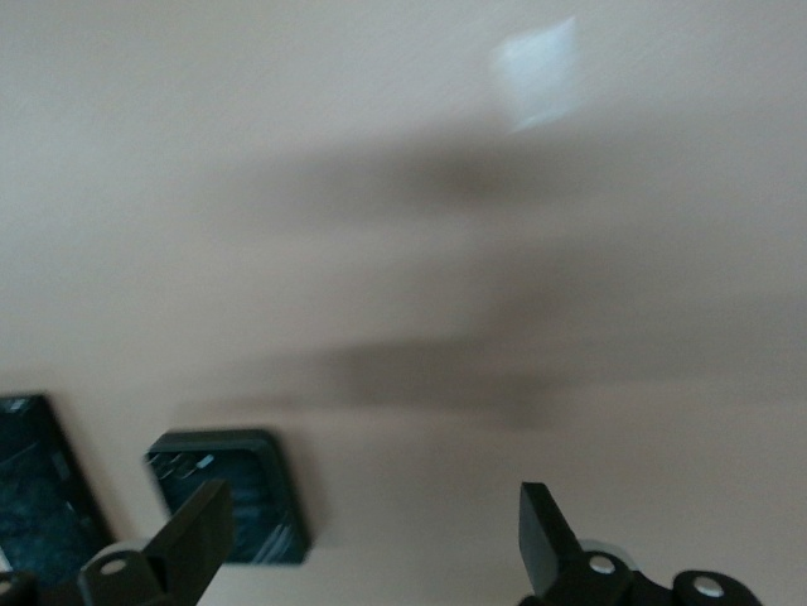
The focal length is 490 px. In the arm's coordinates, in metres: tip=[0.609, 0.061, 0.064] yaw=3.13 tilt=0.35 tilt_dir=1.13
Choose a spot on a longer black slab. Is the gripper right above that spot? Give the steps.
Longer black slab: pixel (38, 470)
Where the gripper would land: (408, 378)
Gap right in the image ≈ -0.211 m
Gap up in the image ≈ -0.067 m
Image right, in the arm's axes = (cos(yaw), sin(yaw)) = (cos(3.13), sin(3.13)) = (-1.000, 0.012)
Image up, in the arm's axes = (-sin(yaw), cos(yaw)) = (-0.012, -1.000)
Move = gap right × image right + gap up × image up = -0.211 × (-1.000, 0.012) + (-0.067) × (-0.012, -1.000) = (0.212, 0.064) m
Goal = tip + move = (0.609, 0.061) + (0.212, 0.064) = (0.821, 0.125) m
Length of the move = √(0.212² + 0.064²) = 0.221 m
Lined up (within 0.02 m)? 0.221 ≥ 0.02, so no
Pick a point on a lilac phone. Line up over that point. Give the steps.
Lilac phone: pixel (40, 499)
Where the gripper would land: (408, 378)
Gap right in the image ≈ -0.217 m
Gap up in the image ≈ -0.089 m
Image right, in the arm's axes = (cos(yaw), sin(yaw)) = (cos(3.13), sin(3.13)) = (-1.000, 0.012)
Image up, in the arm's axes = (-sin(yaw), cos(yaw)) = (-0.012, -1.000)
Move = gap right × image right + gap up × image up = -0.217 × (-1.000, 0.012) + (-0.089) × (-0.012, -1.000) = (0.218, 0.086) m
Goal = tip + move = (0.609, 0.061) + (0.218, 0.086) = (0.827, 0.147) m
Length of the move = √(0.218² + 0.086²) = 0.234 m
Lined up before moving (within 0.02 m)? 0.234 ≥ 0.02, so no
